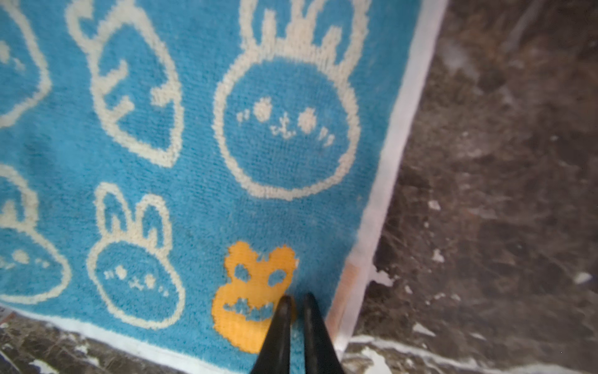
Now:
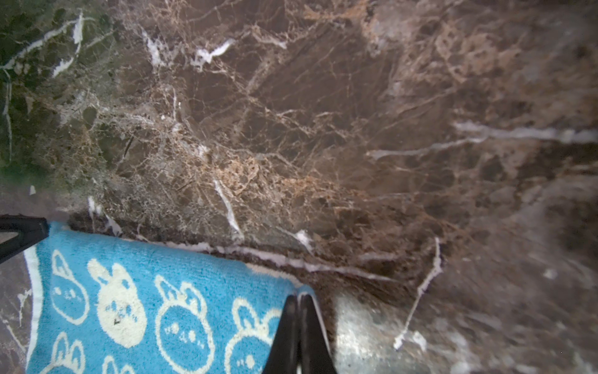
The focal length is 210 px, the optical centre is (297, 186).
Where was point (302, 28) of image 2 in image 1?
out of view
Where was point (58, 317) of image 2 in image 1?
out of view
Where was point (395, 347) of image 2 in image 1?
out of view
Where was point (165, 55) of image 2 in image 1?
out of view
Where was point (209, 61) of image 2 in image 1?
out of view
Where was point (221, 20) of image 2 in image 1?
out of view
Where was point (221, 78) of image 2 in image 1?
out of view
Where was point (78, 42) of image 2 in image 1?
out of view
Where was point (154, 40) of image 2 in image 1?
out of view
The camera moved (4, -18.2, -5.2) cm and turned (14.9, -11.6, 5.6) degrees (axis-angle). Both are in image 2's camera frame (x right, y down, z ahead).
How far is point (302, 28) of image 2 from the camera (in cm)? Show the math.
Same point in image 1: out of view, so can't triangulate
Depth by eye ≈ 11.1 cm
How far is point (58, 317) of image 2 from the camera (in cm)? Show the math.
Same point in image 1: out of view, so can't triangulate
Depth by eye ≈ 18.2 cm
